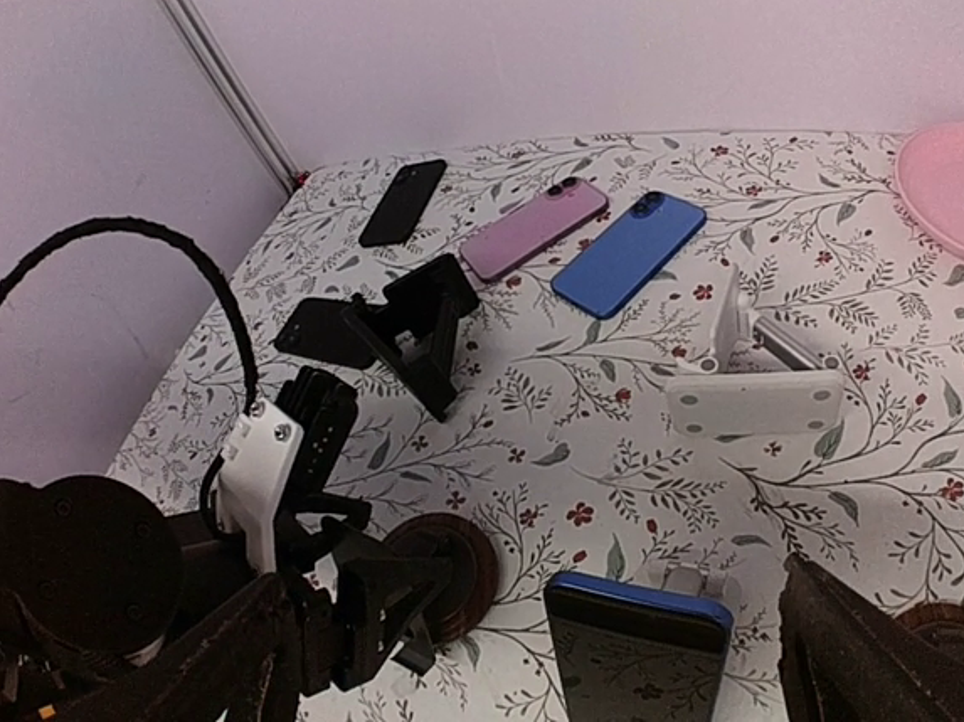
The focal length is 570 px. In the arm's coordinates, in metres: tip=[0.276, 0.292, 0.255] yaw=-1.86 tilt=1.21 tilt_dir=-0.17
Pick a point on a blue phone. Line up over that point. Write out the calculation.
Blue phone: at (626, 254)
Spot straight below the gripper: (649, 677)
Offset right in the picture ≈ 0.013 m, after correcting for the viewing angle (in raw pixels, the point is left of the landing spot)
Offset up in the picture ≈ 0.343 m
Picture right, in the arm's axes = (cos(yaw), sin(yaw)) = (cos(-1.86), sin(-1.86)) = (-0.285, -0.958)
Picture up, in the arm's axes = (-sin(yaw), cos(yaw)) = (0.958, -0.285)
Move = offset right · picture right + offset up · picture up = 0.013 · (-0.285, -0.958) + 0.343 · (0.958, -0.285) = (0.325, -0.110) m
New position = tip + move = (0.276, 0.292) + (0.325, -0.110) = (0.601, 0.182) m
Length of the move = √(0.325² + (-0.110)²) = 0.343 m
Lined up before the move (within 0.02 m)? 0.343 ≥ 0.02, so no
